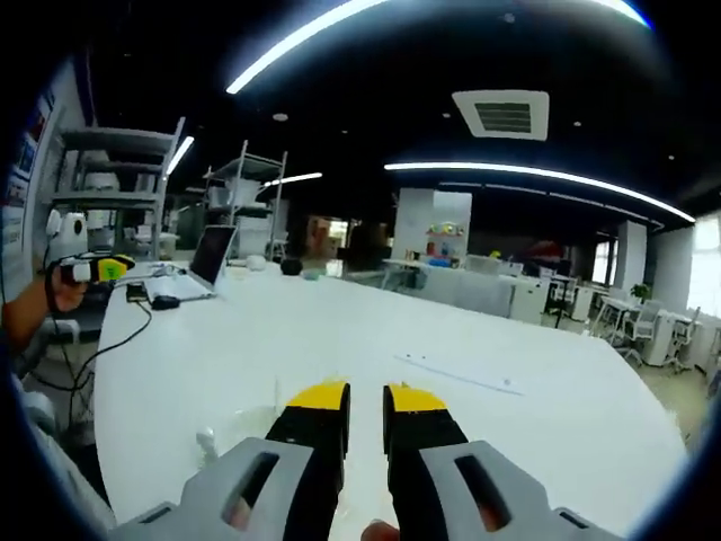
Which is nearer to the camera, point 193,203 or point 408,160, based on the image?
point 408,160

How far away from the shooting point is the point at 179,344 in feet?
1.19

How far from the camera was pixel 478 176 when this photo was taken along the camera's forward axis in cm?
426.6

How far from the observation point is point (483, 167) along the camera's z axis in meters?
3.27

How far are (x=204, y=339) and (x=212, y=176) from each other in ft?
11.37

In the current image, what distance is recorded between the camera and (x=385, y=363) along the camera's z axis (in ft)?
1.51

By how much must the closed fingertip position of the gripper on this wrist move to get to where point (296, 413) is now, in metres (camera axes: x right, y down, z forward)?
(-0.036, -0.004, -0.055)

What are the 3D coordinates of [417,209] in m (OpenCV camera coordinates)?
(1.209, -1.505, 5.415)

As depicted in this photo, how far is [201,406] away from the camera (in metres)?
0.23

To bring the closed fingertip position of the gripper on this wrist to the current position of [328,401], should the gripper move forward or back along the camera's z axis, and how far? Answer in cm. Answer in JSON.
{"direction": "back", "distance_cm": 4.5}

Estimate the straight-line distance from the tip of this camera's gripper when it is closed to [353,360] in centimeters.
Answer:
35.7

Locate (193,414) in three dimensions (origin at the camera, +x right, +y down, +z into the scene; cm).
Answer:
(-22.9, 18.7, 21.0)

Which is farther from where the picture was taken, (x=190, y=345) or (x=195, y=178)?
(x=195, y=178)

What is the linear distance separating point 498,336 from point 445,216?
3.64 meters

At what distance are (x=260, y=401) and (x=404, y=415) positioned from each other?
297 millimetres

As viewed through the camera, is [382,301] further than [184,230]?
No

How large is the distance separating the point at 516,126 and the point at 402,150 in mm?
2045

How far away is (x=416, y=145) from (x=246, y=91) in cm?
256.1

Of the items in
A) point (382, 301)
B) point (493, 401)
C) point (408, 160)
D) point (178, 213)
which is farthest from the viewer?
point (178, 213)

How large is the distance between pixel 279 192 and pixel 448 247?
9.219ft

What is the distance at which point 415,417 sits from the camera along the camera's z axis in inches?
2.96

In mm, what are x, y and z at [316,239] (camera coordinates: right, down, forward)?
(-1194, -788, 5546)

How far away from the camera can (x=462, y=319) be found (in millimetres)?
829

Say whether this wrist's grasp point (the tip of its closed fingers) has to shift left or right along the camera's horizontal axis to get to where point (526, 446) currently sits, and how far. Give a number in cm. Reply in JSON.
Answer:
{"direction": "right", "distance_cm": 21.0}

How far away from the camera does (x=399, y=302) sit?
1.00 m

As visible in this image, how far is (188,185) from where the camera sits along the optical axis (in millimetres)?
4457

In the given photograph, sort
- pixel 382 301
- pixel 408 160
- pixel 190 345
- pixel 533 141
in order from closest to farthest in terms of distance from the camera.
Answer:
pixel 190 345
pixel 382 301
pixel 533 141
pixel 408 160
